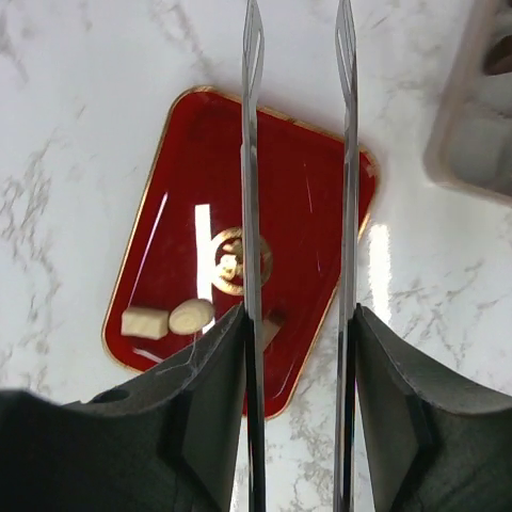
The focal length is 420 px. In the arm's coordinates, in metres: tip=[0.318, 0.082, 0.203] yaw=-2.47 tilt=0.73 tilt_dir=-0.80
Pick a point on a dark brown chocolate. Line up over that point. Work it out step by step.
Dark brown chocolate: pixel (510, 56)
Going straight down, the gripper lands at: (322, 249)
Gap right in the image ≈ 0.129 m
Gap up in the image ≈ 0.136 m
Image right, in the arm's axes = (cos(yaw), sin(yaw)) = (cos(-2.47), sin(-2.47)) = (-0.783, -0.622)
Image up, in the arm's axes = (-sin(yaw), cos(yaw)) = (0.622, -0.783)
Move = gap right · image right + gap up · image up = 0.129 · (-0.783, -0.622) + 0.136 · (0.622, -0.783) = (-0.016, -0.187) m
Goal = tip + move = (0.318, 0.082) + (-0.016, -0.187) = (0.302, -0.105) m
Distance to move = √((-0.016)² + (-0.187)²) = 0.188 m
Lined up already (within 0.02 m)? 0.188 ≥ 0.02, so no
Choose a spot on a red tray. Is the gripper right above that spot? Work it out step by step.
Red tray: pixel (190, 210)
Going straight down, the gripper lands at: (322, 249)
Gap right in the image ≈ -0.108 m
Gap up in the image ≈ 0.032 m
Image right, in the arm's axes = (cos(yaw), sin(yaw)) = (cos(-2.47), sin(-2.47)) = (-0.783, -0.622)
Image up, in the arm's axes = (-sin(yaw), cos(yaw)) = (0.622, -0.783)
Move = gap right · image right + gap up · image up = -0.108 · (-0.783, -0.622) + 0.032 · (0.622, -0.783) = (0.104, 0.042) m
Goal = tip + move = (0.318, 0.082) + (0.104, 0.042) = (0.422, 0.124) m
Distance to move = √(0.104² + 0.042²) = 0.112 m
Lined up (within 0.02 m)? 0.112 ≥ 0.02, so no
